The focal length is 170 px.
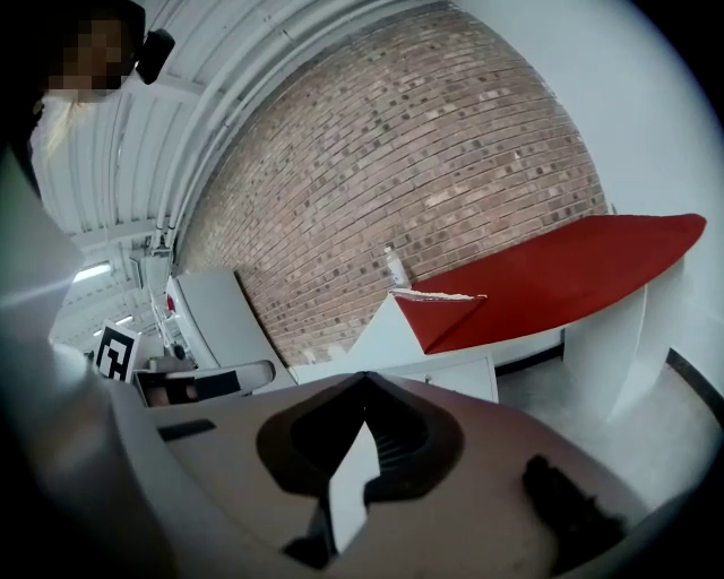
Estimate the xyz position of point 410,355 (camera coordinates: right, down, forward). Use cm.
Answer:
(8.9, 13.3, 32.6)

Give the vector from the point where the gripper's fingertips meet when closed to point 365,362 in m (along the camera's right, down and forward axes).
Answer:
(0.007, 0.116, 0.273)

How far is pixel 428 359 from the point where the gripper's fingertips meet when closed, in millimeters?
245

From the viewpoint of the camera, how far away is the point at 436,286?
65.7 cm

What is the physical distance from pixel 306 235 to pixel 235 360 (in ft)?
3.732

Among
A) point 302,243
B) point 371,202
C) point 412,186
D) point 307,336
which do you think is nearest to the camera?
point 412,186

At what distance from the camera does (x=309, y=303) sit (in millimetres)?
1201

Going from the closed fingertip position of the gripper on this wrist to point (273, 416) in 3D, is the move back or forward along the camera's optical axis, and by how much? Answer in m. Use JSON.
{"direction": "back", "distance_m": 0.060}

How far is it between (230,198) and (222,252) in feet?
1.866

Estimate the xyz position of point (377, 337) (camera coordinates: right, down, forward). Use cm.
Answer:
(3.3, 13.8, 48.3)

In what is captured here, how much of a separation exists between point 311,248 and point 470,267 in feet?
2.970

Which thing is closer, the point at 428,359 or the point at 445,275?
the point at 428,359

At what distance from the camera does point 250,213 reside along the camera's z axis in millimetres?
1152

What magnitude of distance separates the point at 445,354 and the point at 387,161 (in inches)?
35.67

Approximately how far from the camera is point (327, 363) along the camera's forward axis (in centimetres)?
134.3

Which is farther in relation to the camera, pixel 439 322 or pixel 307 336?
pixel 307 336

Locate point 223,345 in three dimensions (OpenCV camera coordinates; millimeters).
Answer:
(-1123, 439, 1078)

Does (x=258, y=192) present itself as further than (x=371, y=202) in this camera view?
Yes

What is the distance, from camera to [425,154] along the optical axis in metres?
0.677

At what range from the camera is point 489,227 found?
0.685 metres

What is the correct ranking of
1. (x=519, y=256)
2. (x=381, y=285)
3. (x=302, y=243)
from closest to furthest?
1. (x=519, y=256)
2. (x=381, y=285)
3. (x=302, y=243)

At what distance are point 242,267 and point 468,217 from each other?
69.59 inches

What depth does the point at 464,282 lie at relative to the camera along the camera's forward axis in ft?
1.815

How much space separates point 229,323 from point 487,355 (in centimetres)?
165.3

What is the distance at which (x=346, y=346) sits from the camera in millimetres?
1206

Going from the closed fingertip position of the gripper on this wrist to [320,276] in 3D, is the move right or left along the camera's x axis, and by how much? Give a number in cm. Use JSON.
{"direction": "left", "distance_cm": 28.9}

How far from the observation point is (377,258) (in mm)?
928
